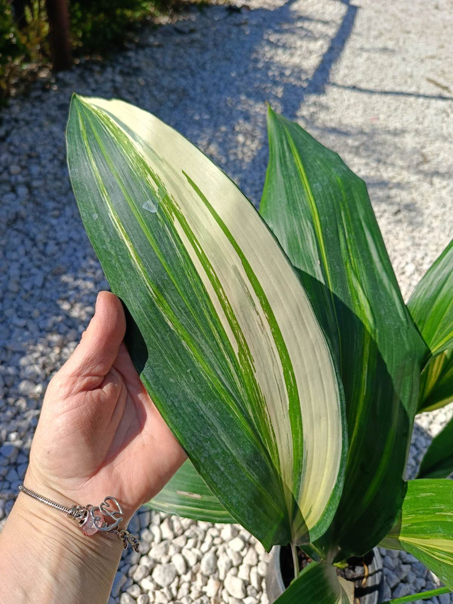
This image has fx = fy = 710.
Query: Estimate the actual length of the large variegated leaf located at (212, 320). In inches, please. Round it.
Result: Looks like 10 inches.
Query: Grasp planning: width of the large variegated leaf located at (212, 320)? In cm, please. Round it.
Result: About 9 centimeters.
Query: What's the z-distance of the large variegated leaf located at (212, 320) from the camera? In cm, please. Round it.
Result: The large variegated leaf located at (212, 320) sits about 36 centimeters away.
